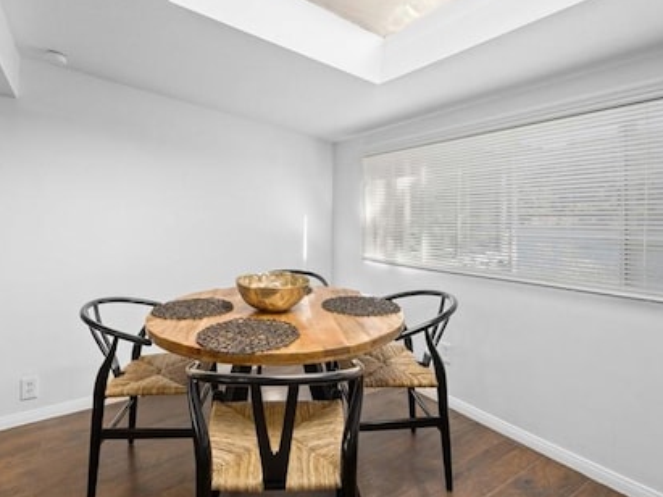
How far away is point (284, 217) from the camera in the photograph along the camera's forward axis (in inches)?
132

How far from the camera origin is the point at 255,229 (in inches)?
125

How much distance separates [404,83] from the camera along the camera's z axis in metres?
2.29

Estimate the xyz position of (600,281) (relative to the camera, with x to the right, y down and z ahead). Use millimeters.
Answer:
(1282, 161, 2015)

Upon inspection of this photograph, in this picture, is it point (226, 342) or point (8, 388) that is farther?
point (8, 388)

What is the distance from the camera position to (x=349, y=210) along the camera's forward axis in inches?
140

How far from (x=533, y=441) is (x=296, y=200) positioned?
2367mm

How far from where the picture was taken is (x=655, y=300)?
183 centimetres

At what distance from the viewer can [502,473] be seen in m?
1.99

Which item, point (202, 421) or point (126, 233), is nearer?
point (202, 421)

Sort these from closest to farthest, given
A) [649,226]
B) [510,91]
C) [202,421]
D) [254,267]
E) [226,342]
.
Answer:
[202,421] < [226,342] < [649,226] < [510,91] < [254,267]

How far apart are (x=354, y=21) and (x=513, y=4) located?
776 millimetres

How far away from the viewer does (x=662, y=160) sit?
1.83 m

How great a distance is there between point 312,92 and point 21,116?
1.75 m

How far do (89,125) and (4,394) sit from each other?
5.60 feet

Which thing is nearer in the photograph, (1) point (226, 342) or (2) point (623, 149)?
(1) point (226, 342)

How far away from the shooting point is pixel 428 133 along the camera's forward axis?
2.79 meters

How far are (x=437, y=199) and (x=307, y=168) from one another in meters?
1.25

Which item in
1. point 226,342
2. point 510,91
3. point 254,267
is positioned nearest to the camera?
point 226,342

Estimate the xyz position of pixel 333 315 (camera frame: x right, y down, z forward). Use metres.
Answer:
(0.00, 0.30, 1.74)

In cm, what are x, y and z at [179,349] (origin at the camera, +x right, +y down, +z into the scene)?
(-52, 34, 127)

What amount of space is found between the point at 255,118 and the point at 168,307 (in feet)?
6.18

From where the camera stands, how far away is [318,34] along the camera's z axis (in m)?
2.03
